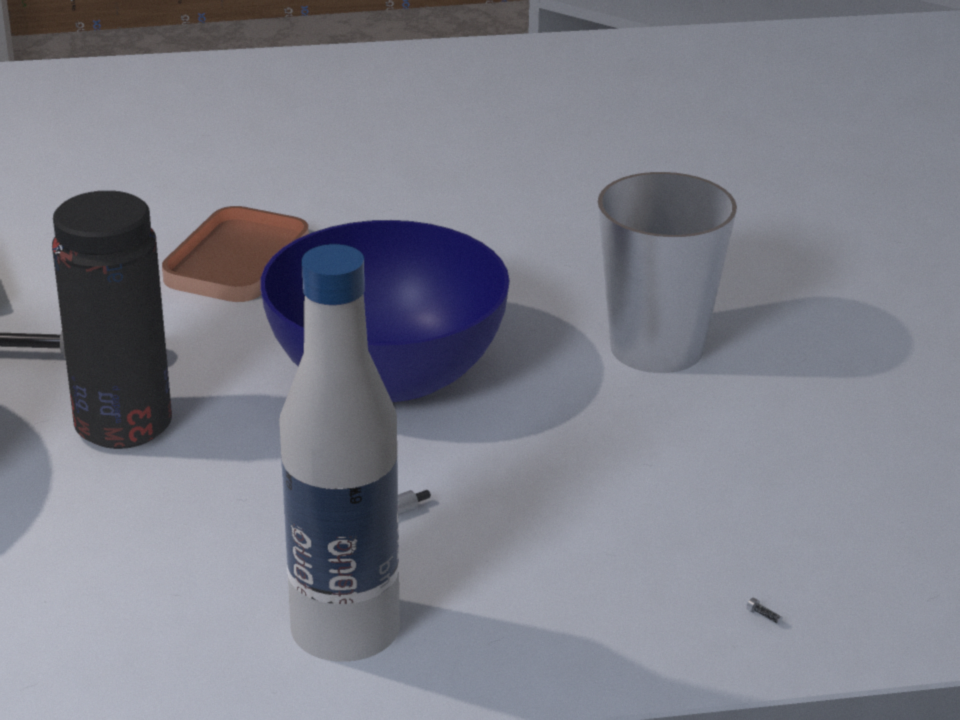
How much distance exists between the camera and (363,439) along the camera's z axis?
975 mm

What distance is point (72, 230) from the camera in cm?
112.9

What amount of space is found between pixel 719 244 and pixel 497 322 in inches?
5.91

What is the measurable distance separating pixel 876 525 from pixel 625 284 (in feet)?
0.747

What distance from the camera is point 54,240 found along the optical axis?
3.790 feet

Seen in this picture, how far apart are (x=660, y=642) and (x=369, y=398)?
223 mm

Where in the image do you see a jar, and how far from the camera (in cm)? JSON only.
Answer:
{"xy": [112, 318], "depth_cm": 115.3}

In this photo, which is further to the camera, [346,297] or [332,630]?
[332,630]

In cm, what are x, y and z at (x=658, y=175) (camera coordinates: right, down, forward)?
(11.8, -12.2, 129.3)

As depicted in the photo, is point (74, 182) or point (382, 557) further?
point (74, 182)

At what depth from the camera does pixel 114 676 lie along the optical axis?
1.035 meters

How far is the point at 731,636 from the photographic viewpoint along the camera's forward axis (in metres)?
1.068

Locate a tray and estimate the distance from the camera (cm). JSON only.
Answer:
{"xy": [230, 253], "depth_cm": 141.3}

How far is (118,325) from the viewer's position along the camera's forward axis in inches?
45.54

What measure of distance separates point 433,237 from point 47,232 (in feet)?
1.039

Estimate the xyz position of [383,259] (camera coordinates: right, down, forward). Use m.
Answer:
(-0.066, -0.068, 1.324)

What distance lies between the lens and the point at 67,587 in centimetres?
109.7

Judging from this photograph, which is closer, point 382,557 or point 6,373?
point 382,557

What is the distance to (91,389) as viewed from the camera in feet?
3.878
